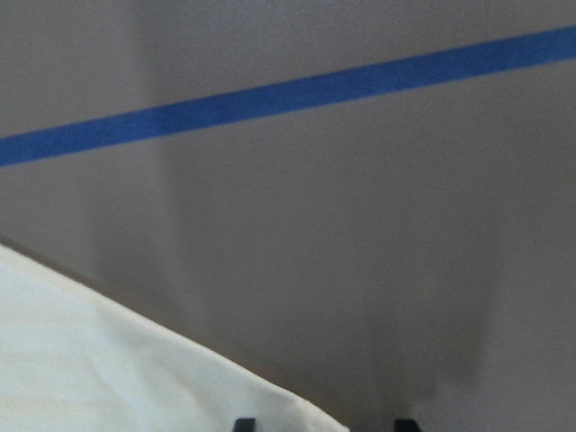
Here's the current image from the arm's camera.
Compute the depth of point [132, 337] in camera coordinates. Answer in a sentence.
Point [132, 337] appears at a camera distance of 6.0 inches.
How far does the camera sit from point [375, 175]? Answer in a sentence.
Looking through the camera, point [375, 175] is about 5.6 inches away.
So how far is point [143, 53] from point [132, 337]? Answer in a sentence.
The actual distance between point [143, 53] and point [132, 337] is close to 4.0 inches.
